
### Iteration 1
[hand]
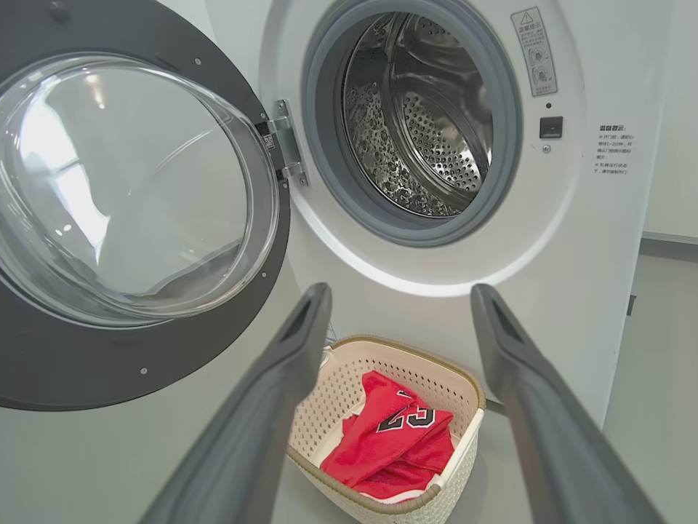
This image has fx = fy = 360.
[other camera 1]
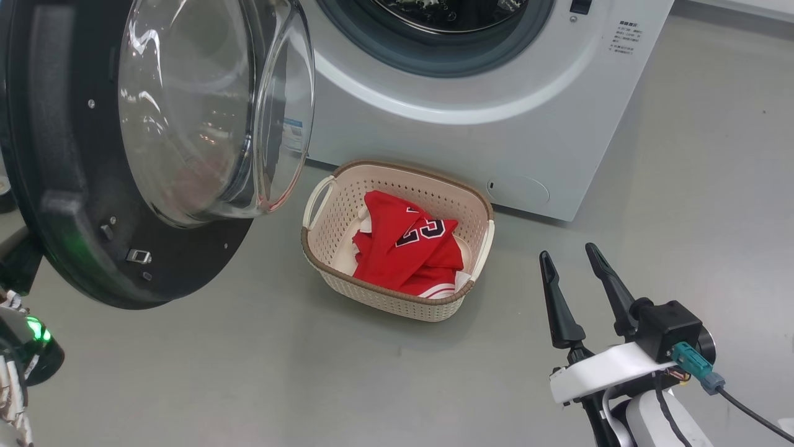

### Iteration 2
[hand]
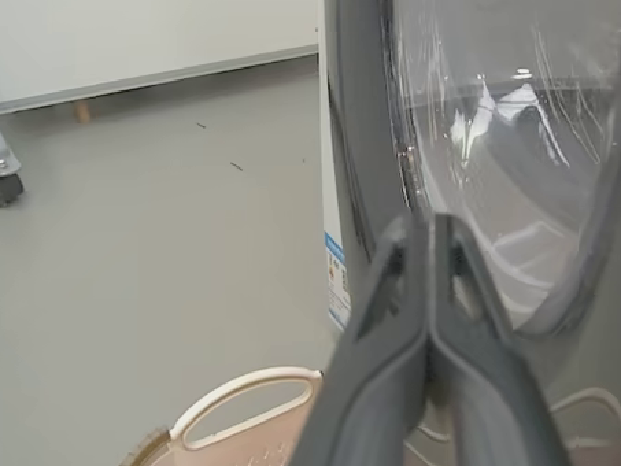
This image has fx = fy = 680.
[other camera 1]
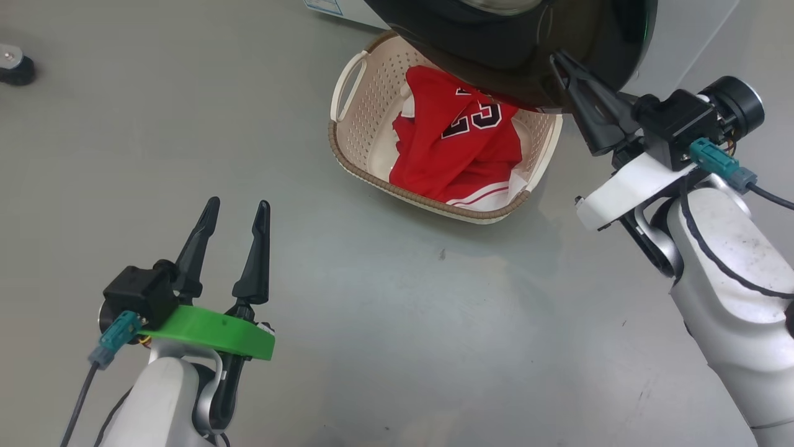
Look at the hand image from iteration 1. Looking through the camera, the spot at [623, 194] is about 33 cm away.
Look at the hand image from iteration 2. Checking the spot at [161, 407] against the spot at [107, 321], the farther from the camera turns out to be the spot at [107, 321].
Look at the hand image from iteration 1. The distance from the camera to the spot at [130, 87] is 39 cm.
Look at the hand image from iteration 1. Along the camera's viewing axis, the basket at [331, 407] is 63 cm out.
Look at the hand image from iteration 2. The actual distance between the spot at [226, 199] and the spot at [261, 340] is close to 32 cm.
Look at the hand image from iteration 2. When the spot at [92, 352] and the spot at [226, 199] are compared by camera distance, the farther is the spot at [226, 199].
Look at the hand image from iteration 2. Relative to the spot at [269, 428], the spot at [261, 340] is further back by 24 cm.
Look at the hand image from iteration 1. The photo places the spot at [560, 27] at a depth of 32 cm.
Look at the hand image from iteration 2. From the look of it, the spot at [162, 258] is 91 cm from the camera.
